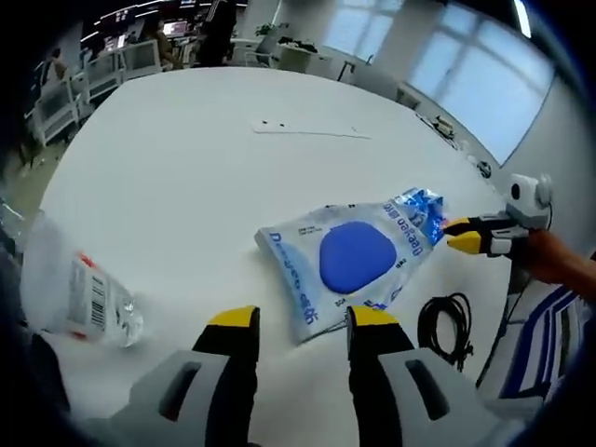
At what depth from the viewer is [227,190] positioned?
0.217m

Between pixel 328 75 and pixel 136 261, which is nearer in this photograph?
pixel 136 261

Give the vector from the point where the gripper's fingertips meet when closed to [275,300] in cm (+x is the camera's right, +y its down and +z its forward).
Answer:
(-2.3, 1.8, 3.8)

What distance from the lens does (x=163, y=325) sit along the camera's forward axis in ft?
0.380

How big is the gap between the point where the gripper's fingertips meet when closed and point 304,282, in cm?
4.4

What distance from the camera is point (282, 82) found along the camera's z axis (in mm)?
548

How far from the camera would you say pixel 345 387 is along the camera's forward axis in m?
0.127

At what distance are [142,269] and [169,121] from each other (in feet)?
0.938

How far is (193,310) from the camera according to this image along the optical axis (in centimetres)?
13.4

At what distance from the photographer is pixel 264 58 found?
1741mm

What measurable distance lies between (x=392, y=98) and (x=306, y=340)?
66.49 inches

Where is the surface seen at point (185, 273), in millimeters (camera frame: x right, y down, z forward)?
(-106, 46, 149)

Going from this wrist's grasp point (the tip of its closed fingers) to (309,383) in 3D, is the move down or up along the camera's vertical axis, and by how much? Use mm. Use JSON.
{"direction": "down", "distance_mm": 85}

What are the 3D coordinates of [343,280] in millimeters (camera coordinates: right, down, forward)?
(38, 56, 181)

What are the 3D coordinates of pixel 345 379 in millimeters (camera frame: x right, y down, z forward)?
(37, 141, 132)

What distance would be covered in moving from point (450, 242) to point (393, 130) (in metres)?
0.504

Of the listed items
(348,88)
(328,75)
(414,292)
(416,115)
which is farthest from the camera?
(328,75)

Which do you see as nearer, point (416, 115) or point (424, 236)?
point (424, 236)

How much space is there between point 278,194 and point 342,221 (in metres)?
0.082

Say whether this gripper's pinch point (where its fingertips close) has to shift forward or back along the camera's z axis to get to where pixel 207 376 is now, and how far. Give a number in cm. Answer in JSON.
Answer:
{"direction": "back", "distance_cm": 7.8}

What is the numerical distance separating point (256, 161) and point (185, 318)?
0.215 metres

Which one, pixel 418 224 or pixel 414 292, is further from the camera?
pixel 418 224

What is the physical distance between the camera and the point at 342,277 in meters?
0.183

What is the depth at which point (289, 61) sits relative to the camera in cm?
226.9

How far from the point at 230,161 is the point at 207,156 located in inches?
1.42

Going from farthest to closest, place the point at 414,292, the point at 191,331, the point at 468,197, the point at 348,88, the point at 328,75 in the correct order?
1. the point at 328,75
2. the point at 348,88
3. the point at 468,197
4. the point at 414,292
5. the point at 191,331

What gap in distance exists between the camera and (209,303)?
0.143 metres
